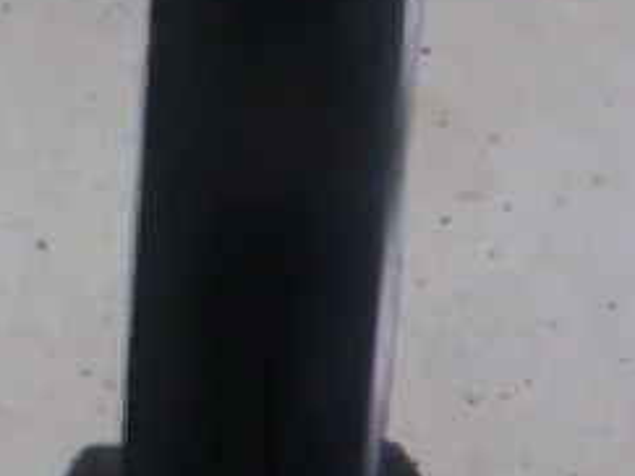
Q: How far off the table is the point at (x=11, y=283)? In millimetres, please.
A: It's 0 millimetres up.
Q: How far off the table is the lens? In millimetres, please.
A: It's 150 millimetres up.
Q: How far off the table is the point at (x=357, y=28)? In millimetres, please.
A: Its height is 72 millimetres.
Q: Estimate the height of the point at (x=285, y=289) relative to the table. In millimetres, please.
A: It's 72 millimetres up.
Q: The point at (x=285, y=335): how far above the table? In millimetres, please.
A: It's 72 millimetres up.
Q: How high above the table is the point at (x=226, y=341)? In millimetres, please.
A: It's 72 millimetres up.
